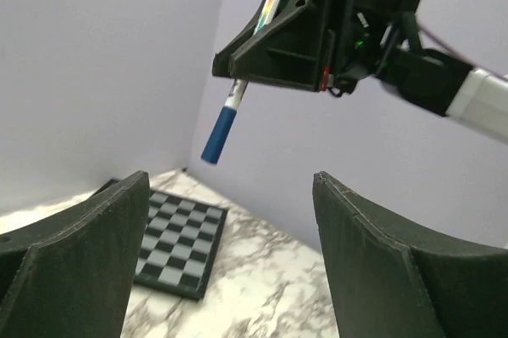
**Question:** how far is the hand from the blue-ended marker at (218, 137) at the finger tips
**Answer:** Looks like 8.5 cm.

